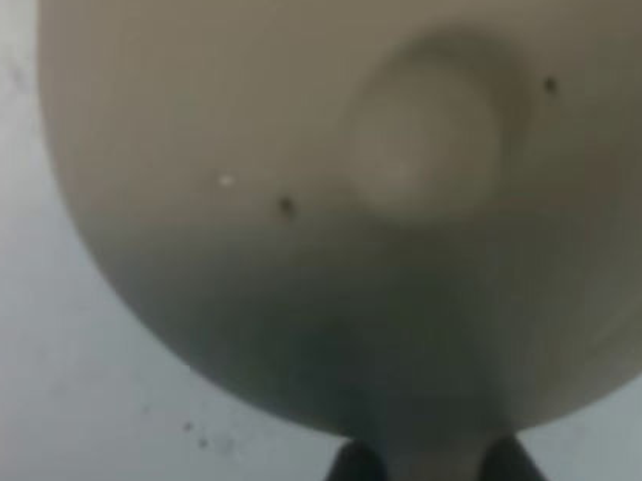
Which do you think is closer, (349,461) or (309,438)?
(349,461)

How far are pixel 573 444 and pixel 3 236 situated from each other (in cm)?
13.4

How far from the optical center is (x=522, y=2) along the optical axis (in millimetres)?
156

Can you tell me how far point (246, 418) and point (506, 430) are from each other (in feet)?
0.197

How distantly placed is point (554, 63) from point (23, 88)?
0.334 ft

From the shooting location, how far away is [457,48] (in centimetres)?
16.0

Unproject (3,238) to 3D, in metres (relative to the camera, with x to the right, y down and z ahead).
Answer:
(-0.066, 0.000, 0.204)

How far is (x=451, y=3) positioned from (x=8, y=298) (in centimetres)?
11.6

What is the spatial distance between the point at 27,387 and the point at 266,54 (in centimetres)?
10.5

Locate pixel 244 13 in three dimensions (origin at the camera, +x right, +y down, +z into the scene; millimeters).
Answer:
(-13, -38, 158)

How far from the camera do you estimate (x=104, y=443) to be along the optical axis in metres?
0.225

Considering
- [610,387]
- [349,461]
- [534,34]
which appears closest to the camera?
[349,461]

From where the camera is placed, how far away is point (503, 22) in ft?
0.517

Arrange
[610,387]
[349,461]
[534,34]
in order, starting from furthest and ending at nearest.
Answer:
[610,387]
[534,34]
[349,461]

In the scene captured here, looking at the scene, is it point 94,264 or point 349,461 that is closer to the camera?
point 349,461

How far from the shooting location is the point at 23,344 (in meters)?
0.215

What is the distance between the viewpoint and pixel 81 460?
22.7 cm

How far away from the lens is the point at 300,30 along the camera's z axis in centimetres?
15.8

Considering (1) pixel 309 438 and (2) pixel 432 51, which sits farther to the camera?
(1) pixel 309 438

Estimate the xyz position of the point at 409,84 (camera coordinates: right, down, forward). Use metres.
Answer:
(0.015, -0.027, 0.161)

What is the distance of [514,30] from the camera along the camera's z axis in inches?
6.23

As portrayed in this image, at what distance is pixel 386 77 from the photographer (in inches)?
6.34

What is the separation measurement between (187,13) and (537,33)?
5.9 centimetres
